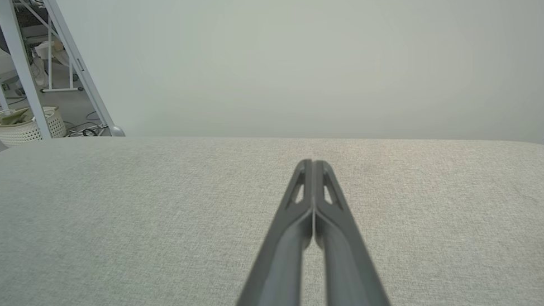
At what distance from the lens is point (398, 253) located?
0.246 m

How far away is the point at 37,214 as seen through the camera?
1.226 ft

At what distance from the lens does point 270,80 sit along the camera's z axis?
646 millimetres

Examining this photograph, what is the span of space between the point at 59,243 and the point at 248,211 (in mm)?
209

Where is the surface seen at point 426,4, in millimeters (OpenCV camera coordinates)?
(280, -271, 453)

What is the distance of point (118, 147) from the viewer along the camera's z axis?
1.684 ft

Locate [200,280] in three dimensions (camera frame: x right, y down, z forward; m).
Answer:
(-0.063, 0.114, 0.256)

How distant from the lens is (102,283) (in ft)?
0.886

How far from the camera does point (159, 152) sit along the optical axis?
47.4cm

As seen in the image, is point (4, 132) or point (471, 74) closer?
point (471, 74)

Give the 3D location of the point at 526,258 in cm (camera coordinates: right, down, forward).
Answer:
(23.0, 9.7, 22.0)

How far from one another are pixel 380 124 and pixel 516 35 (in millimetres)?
302

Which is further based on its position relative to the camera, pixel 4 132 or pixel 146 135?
pixel 4 132

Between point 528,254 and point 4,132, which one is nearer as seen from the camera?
point 528,254

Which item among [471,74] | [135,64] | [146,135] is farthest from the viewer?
[146,135]

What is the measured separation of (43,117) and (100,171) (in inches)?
42.94

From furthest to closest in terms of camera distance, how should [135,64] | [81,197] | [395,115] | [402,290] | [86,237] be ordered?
[135,64], [395,115], [81,197], [86,237], [402,290]

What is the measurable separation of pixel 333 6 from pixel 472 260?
18.85 inches

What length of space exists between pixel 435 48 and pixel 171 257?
0.554 metres

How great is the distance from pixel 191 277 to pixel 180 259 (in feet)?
0.081

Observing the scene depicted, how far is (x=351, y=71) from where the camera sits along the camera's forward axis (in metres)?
0.568

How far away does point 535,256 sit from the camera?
0.220 m

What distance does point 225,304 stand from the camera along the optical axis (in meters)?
0.234
